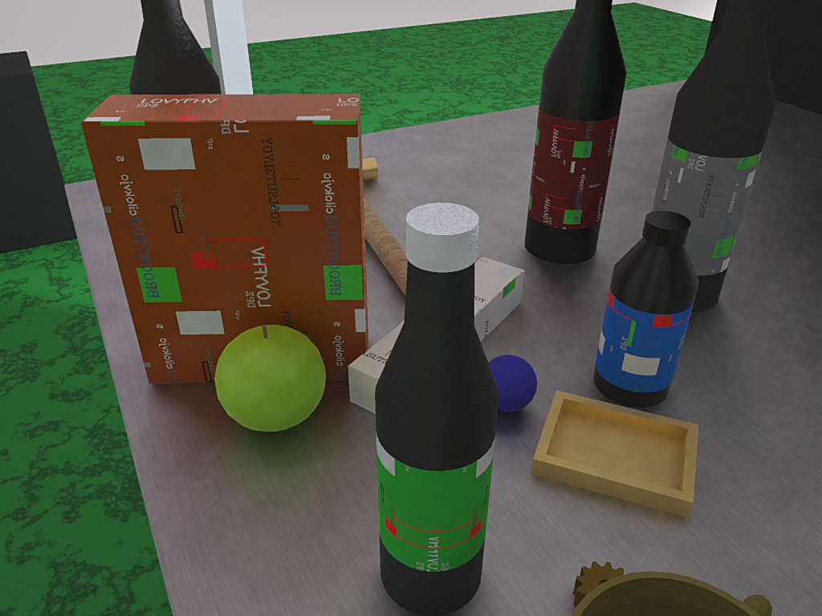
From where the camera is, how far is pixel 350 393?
534 mm

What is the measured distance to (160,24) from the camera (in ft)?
1.870

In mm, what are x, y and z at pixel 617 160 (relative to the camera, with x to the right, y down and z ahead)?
(284, -203, 959)

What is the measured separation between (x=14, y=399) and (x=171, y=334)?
1408 mm

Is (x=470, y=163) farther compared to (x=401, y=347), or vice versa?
(x=470, y=163)

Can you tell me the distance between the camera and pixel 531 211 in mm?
719

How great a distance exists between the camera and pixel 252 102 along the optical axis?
1.552ft

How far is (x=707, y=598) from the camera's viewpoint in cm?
28.7

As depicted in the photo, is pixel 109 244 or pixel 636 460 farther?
pixel 109 244

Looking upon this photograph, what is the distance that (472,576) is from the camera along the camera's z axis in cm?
38.6

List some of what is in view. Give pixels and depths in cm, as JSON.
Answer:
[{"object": "bottle", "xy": [647, 314], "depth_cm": 49.1}, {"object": "ball", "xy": [513, 382], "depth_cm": 50.5}]

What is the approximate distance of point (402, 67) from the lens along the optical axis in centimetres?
421.5

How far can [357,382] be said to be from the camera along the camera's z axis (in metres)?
0.523

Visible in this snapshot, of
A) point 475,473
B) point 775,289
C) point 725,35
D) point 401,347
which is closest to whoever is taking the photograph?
point 401,347

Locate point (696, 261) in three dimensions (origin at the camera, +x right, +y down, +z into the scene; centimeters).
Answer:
(25.2, -4.1, 61.6)

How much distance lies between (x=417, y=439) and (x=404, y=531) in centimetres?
6.8

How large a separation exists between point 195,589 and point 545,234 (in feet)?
1.534

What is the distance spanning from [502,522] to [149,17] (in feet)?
1.567
